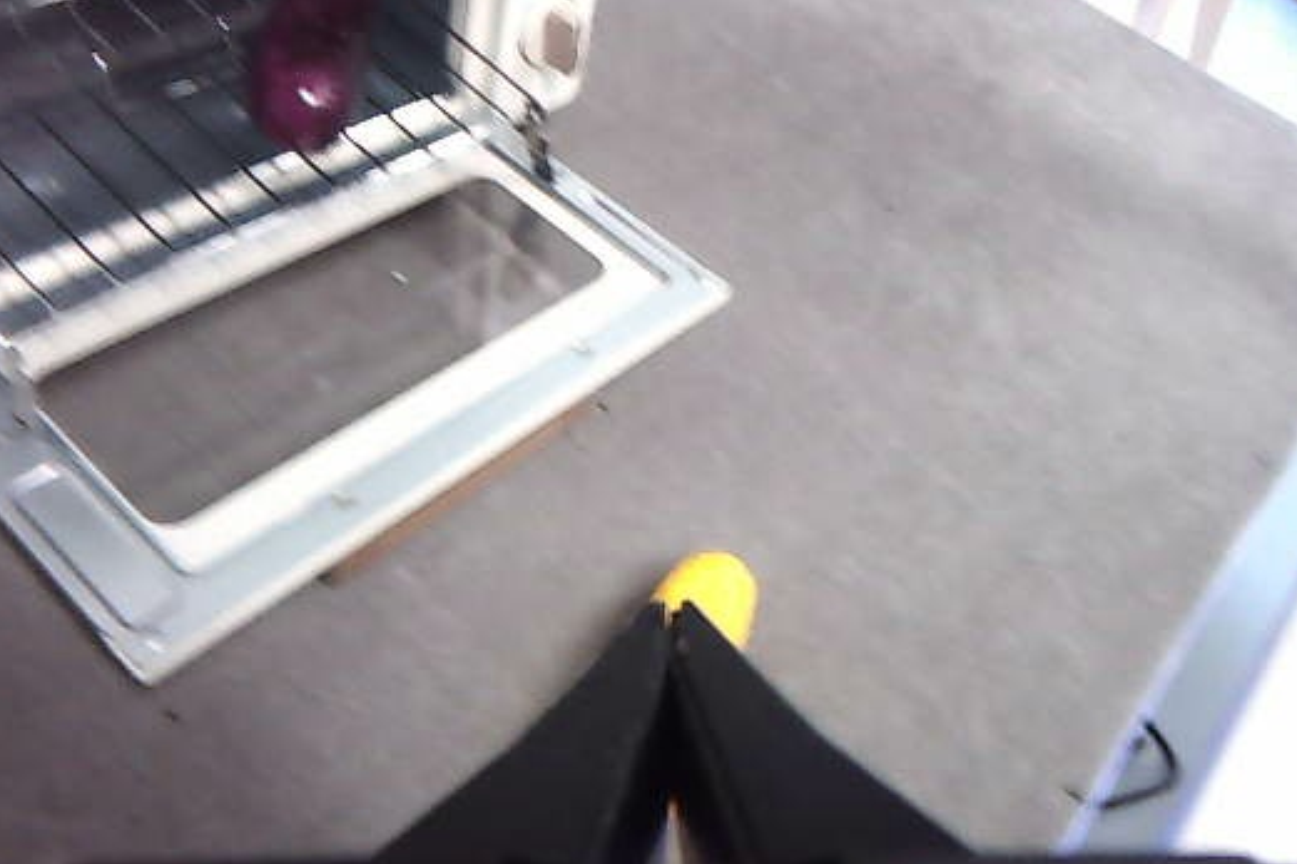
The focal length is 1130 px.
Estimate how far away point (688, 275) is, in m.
0.511
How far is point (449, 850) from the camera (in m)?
0.079
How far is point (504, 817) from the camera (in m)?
0.084
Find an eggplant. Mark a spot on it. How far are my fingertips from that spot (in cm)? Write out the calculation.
Where the fingertips would meet: pixel (677, 684), depth ~ 12.3 cm
Eggplant: pixel (314, 36), depth ~ 45.7 cm
Ahead = object depth - fingertip depth = 45.7 - 12.3 = 33.4 cm
Right of the fingertips ~ -14.3 cm
Down from the fingertips ~ -18.1 cm
Distance = sqrt(ahead**2 + right**2 + down**2) = sqrt(33.4**2 + (-14.3)**2 + (-18.1)**2) = 40.6 cm
